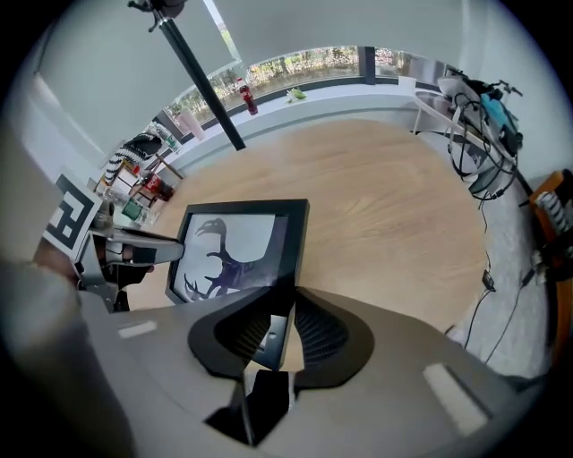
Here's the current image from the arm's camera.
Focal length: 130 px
**quick q: point (354, 145) under 10 cm from the cam?
1. No
2. Yes**
1

**From this vantage point, how far off is point (373, 114)?
1. 62.1 cm
2. 31.3 cm
3. 123.0 cm
4. 243.8 cm**
1

**How far does point (376, 240) sit from point (373, 114)?
1. 45.7 cm
2. 94.7 cm**
2

**Range to point (191, 288)?
1. 27.1 cm
2. 14.8 cm
3. 8.0 cm
4. 49.9 cm**
2

**If I'm looking through this camera, how far away is point (175, 301)?
1. 30.0 cm
2. 14.8 cm**
2

**How far is point (221, 208) away from point (174, 156)?
1. 127.3 cm
2. 15.2 cm
3. 30.9 cm
4. 62.7 cm**
1

